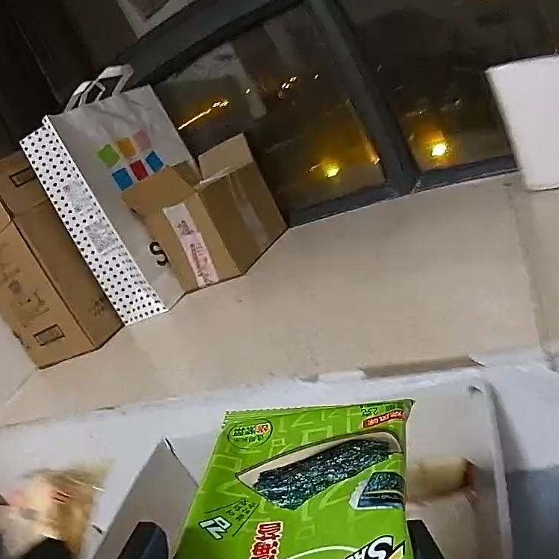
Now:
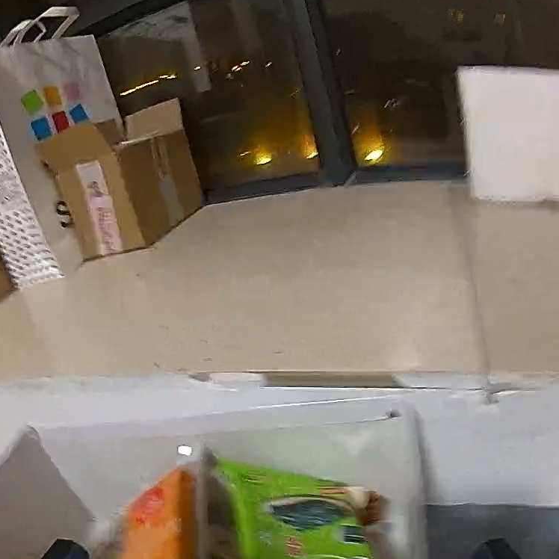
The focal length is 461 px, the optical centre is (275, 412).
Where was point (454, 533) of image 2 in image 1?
[538, 491]
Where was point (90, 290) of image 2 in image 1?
[196, 318]
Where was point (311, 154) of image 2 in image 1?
[375, 161]
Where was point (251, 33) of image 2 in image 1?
[294, 58]
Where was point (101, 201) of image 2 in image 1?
[192, 238]
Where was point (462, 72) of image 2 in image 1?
[491, 71]
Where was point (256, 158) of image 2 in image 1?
[324, 170]
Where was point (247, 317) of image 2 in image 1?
[343, 324]
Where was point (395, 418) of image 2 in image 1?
[476, 393]
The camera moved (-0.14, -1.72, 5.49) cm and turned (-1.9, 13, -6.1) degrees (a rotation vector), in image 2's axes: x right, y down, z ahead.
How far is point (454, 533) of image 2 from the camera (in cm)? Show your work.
In image 1: (538, 491)
Lens distortion: too large to triangulate
Depth ≈ 31.2 cm
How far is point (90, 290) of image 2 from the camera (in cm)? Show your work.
In image 1: (196, 318)
Lens distortion: too large to triangulate
Depth ≈ 53.2 cm
